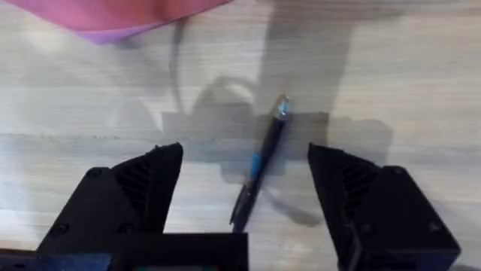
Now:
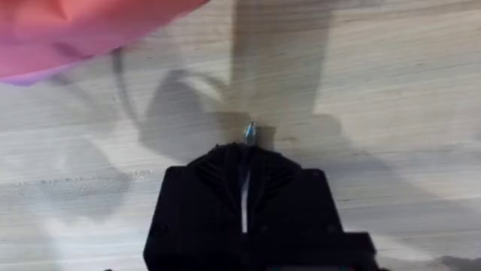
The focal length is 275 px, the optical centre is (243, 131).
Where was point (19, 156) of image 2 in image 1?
[78, 111]
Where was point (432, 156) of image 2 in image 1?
[457, 154]
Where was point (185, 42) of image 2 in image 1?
[240, 21]
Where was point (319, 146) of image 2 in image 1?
[348, 131]
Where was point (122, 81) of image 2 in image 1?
[179, 51]
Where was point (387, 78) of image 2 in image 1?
[420, 72]
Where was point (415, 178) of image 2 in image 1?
[438, 175]
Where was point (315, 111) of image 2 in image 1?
[345, 97]
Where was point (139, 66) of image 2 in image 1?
[197, 39]
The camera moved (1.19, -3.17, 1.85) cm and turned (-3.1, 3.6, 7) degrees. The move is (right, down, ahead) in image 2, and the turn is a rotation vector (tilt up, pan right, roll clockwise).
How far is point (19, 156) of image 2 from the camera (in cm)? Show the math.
In image 1: (78, 111)
Lens distortion: small
Corrected for the turn = (78, 111) rotated by (3.1, -3.6, -7) degrees = (51, 117)
Parallax in y = 117 - 156 = -39 px
Pixels from centre = 117 - 131 = -14 px
Depth = (focal length * move down - pixels from centre * move ahead) / parallax = (275 * (-3.17) - (-14) * 1.85) / (-39) = (-871.75 - (-25.9)) / (-39) = -845.85 / (-39) = 21.7 cm
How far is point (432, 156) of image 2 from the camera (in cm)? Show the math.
In image 1: (457, 154)
Lens distortion: small
Corrected for the turn = (457, 154) rotated by (3.1, -3.6, -7) degrees = (431, 114)
Parallax in y = 114 - 156 = -42 px
Pixels from centre = 114 - 131 = -17 px
Depth = (focal length * move down - pixels from centre * move ahead) / parallax = (275 * (-3.17) - (-17) * 1.85) / (-42) = (-871.75 - (-31.45)) / (-42) = -840.3 / (-42) = 20.0 cm
